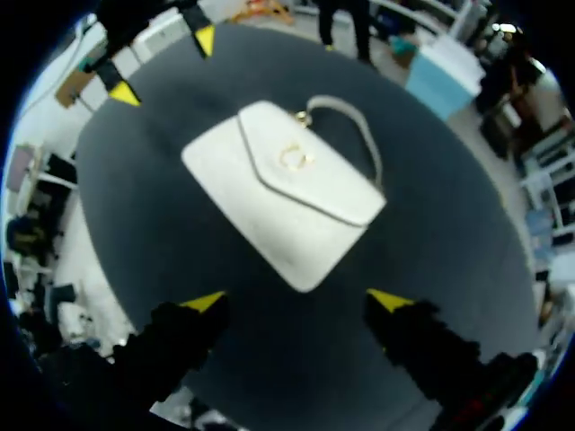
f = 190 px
Q1. The point at 384,284 further away than the point at 252,223?
A1. yep

Q2. Find the depth of the point at 242,111. (Unit: metres)
A2. Somewhere near 0.195m.

Q3. Checking: how far is the point at 283,184 from my camera right now in metres?
A3. That's 0.173m.

Q4. Which has more distance from the camera: the point at 137,192 or the point at 276,180?
A4. the point at 137,192

Q5. what depth is the point at 236,326 at
(Unit: metres)
A5. Looks like 0.196m.

